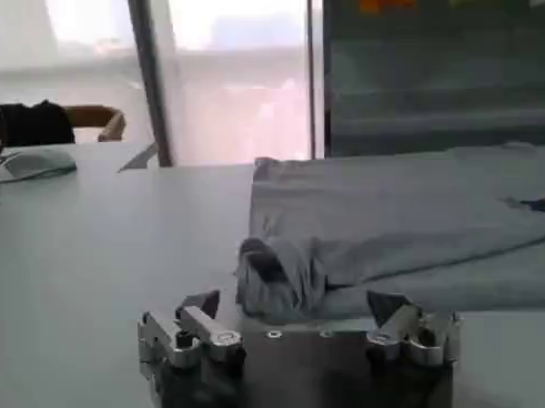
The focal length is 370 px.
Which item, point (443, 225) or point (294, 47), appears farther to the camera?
point (294, 47)

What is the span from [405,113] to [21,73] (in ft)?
5.46

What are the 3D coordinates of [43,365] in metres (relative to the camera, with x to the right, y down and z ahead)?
(-0.133, 0.094, 0.210)

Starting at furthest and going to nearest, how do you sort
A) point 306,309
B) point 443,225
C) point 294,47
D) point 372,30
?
point 294,47 → point 372,30 → point 443,225 → point 306,309

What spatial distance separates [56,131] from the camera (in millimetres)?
1468

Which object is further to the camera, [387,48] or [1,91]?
[1,91]

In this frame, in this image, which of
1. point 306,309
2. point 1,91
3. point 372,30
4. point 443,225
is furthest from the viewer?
point 1,91

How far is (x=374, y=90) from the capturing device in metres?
1.36

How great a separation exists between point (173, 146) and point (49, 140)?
50.5 centimetres

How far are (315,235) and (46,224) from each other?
29.3 centimetres

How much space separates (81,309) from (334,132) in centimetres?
88.1

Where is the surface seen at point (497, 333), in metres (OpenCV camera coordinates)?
(0.130, 0.074, 0.208)

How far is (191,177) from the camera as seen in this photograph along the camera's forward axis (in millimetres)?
502

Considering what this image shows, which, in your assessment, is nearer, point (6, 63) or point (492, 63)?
point (492, 63)

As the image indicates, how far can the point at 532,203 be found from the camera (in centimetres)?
35.9

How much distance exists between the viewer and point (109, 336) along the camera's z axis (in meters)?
0.23

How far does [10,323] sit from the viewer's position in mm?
247

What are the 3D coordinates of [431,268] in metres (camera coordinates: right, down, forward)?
(0.118, 0.048, 0.271)

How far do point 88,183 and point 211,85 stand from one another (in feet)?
3.92

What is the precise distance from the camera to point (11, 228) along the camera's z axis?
389mm

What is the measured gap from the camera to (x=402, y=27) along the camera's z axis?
4.146 ft

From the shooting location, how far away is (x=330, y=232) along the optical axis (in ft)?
1.09

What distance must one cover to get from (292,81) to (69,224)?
1.32m
